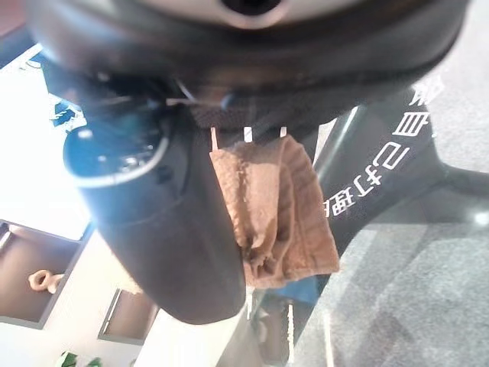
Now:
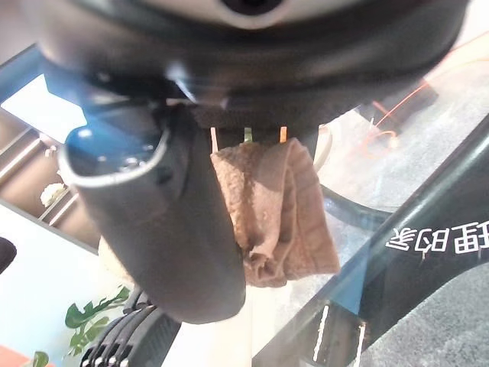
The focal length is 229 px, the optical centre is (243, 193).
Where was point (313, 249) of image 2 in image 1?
moved
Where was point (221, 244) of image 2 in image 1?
on the gripper
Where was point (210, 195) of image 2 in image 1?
on the gripper
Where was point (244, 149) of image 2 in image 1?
moved
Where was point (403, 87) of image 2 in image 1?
on the gripper
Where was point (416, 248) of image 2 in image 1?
hidden
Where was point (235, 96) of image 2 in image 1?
on the gripper
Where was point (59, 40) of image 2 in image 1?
on the gripper
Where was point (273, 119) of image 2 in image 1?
on the gripper
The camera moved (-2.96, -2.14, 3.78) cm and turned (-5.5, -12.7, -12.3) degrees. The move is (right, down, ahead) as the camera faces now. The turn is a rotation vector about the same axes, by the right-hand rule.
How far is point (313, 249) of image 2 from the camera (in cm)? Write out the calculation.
Match in image 1: it moved, so can't triangulate
Depth ≈ 9.1 cm
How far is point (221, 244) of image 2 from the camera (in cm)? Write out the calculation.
Match in image 1: it moves with the camera, so can't triangulate
Depth ≈ 7.3 cm
